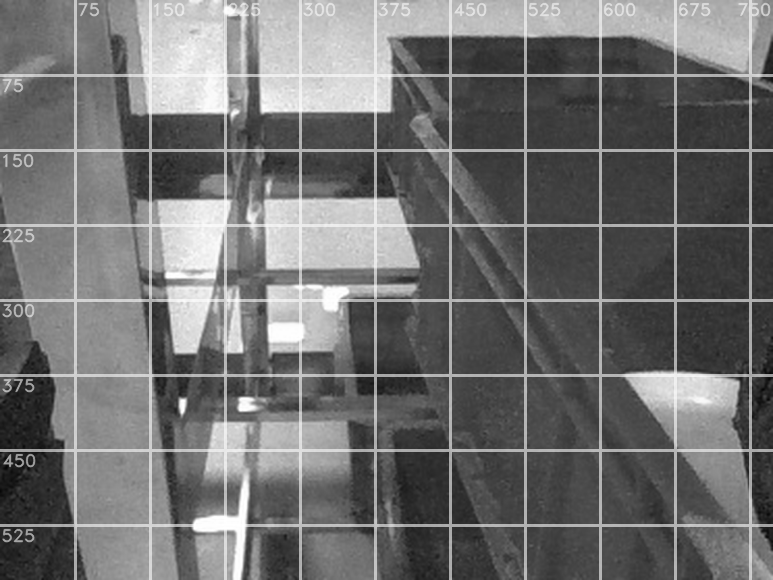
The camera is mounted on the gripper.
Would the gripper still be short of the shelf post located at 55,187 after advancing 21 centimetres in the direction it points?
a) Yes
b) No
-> b
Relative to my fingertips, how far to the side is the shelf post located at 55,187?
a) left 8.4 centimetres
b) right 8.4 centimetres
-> a
